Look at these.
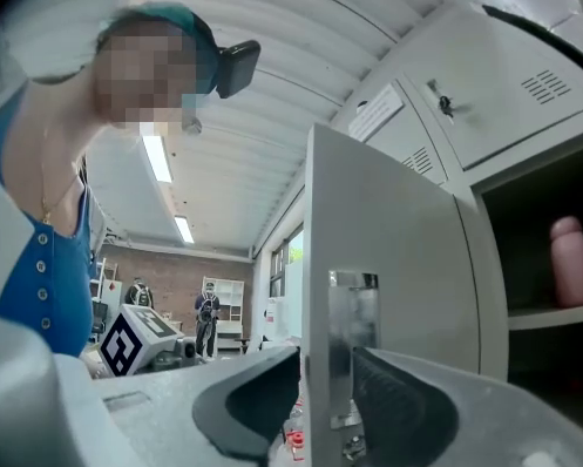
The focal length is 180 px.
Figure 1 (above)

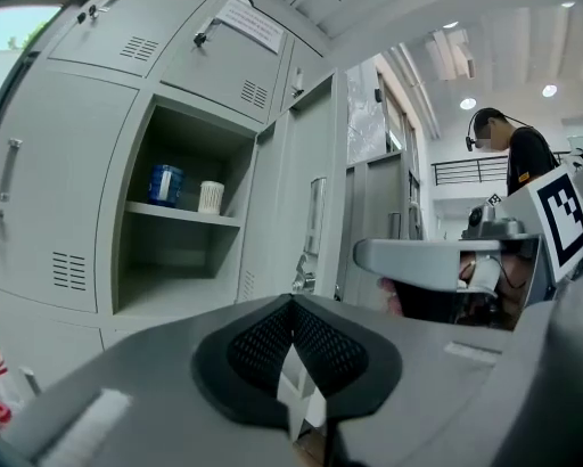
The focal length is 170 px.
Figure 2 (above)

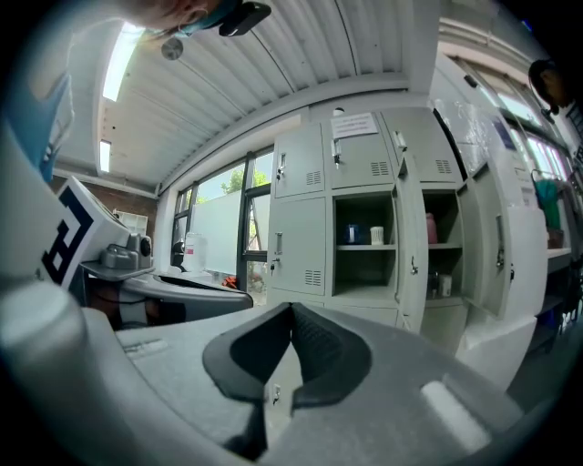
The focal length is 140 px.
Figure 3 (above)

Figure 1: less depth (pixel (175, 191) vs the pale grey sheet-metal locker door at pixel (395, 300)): the pale grey sheet-metal locker door at pixel (395, 300)
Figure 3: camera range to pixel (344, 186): 0.5 m
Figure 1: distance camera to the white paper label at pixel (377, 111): 0.5 m
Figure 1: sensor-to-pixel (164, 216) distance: 3.5 m
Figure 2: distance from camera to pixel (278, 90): 0.4 m
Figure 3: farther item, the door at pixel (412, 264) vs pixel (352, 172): pixel (352, 172)
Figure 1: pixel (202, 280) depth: 4.5 m
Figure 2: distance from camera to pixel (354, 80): 1.4 m
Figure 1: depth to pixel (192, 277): 4.4 m
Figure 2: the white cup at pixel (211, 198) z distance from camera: 0.4 m
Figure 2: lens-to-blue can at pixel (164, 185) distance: 0.3 m
